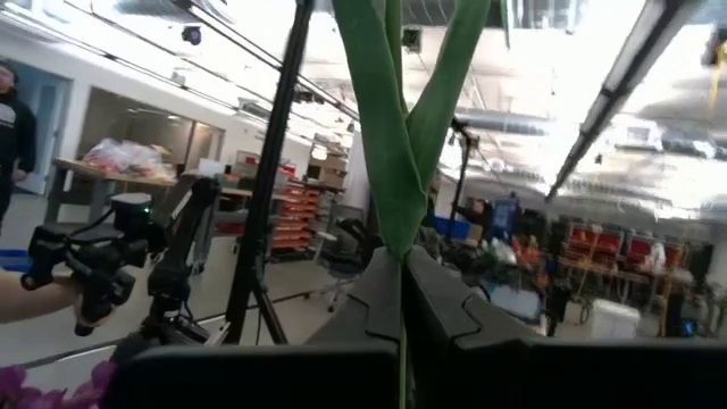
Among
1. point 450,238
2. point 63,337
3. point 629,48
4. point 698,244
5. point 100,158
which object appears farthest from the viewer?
point 698,244

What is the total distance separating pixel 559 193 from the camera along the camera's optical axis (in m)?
4.83

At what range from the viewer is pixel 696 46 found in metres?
2.62

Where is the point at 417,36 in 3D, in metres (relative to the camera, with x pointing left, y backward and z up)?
(-0.530, -3.427, 1.545)

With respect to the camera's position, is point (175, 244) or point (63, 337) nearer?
point (175, 244)

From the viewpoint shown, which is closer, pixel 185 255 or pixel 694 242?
pixel 185 255

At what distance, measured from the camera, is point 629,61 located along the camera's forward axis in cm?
195.2

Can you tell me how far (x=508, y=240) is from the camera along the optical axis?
9.079 ft

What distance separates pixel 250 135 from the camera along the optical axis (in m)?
5.22

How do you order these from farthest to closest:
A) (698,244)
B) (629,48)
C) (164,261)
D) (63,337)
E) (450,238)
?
(698,244) > (450,238) > (63,337) > (629,48) > (164,261)

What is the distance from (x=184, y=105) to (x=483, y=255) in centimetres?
432.5

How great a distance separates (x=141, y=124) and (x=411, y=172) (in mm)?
5375

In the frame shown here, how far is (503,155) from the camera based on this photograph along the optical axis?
498.1cm

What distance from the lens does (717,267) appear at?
4.19 metres

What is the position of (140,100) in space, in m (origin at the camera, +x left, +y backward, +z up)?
(2.779, -4.574, 1.271)

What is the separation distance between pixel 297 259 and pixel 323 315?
167.9cm

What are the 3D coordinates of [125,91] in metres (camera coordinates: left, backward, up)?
(2.913, -4.488, 1.361)

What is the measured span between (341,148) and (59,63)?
136.94 inches

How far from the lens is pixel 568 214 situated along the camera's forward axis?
4776mm

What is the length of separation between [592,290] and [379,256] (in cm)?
554.2

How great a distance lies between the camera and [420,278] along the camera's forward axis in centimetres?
8.0

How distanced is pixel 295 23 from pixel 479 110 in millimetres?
4165

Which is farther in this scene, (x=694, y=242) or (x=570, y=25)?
(x=694, y=242)
